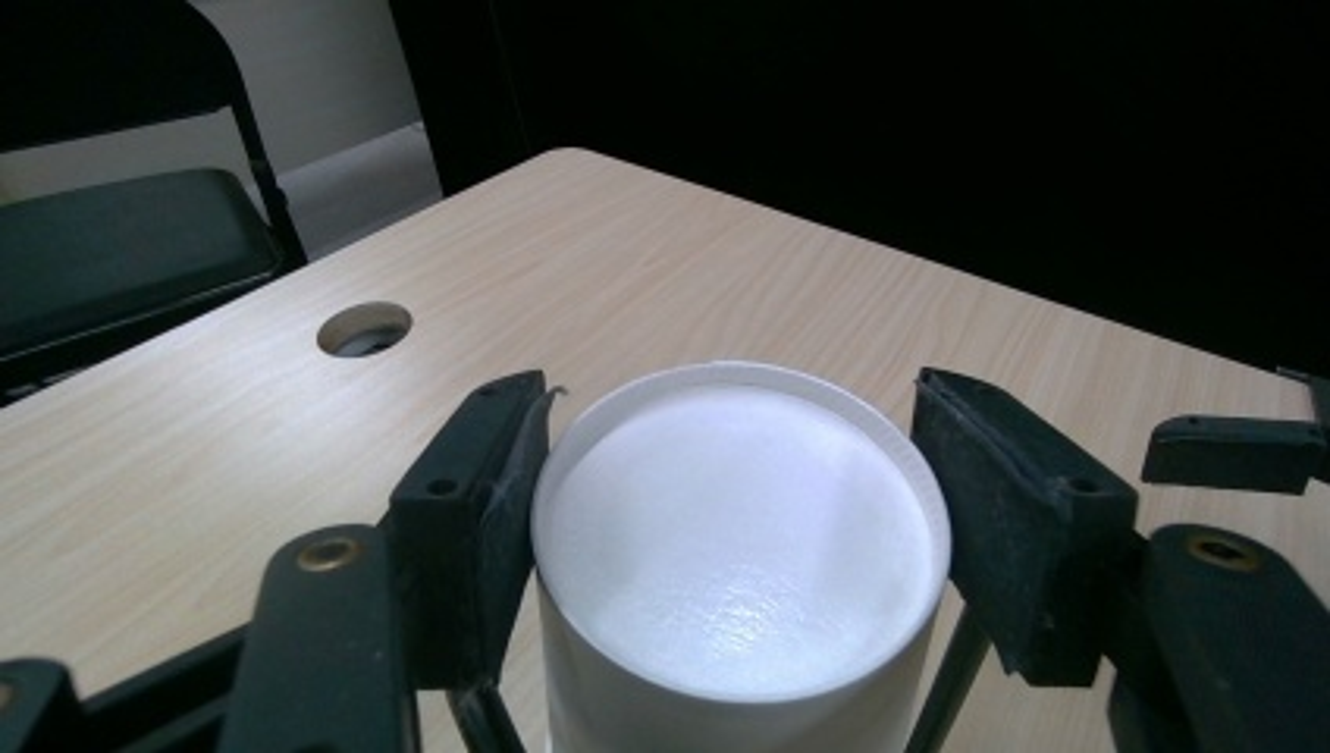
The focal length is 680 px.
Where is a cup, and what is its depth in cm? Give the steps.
Location: (741, 534)
Edges: (537, 556), (948, 556)
Size in the image = 948 - 537 = 411 px
Real size ~ 4.4 cm
Distance = focal length * real size / size in the image = 680 * 4.4 / 411 = 7.3 cm
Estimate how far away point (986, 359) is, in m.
0.351
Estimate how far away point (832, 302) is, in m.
0.389
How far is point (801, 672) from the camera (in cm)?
6.4
